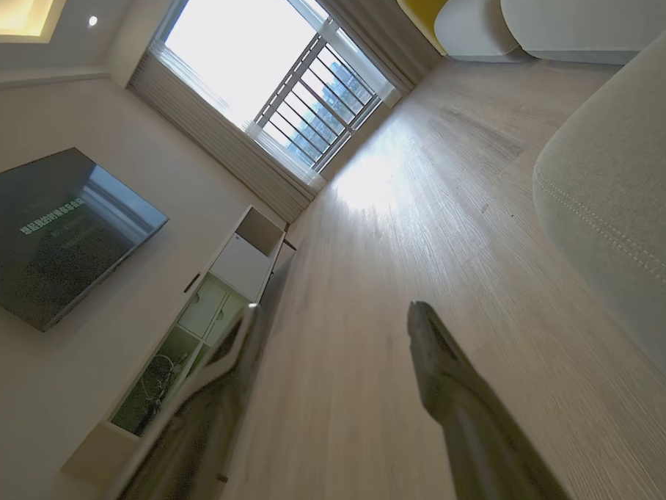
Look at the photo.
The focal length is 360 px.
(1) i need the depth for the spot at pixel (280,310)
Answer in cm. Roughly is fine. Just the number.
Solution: 222
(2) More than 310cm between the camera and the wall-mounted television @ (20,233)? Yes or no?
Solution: no
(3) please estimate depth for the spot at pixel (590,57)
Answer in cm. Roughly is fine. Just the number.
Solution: 100
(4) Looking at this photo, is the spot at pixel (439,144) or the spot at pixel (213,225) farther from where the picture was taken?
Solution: spot at pixel (213,225)
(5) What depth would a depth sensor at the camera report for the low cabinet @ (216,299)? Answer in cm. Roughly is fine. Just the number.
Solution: 184
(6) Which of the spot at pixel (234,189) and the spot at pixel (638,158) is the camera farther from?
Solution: spot at pixel (234,189)
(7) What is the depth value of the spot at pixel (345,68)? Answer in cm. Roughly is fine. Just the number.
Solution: 342
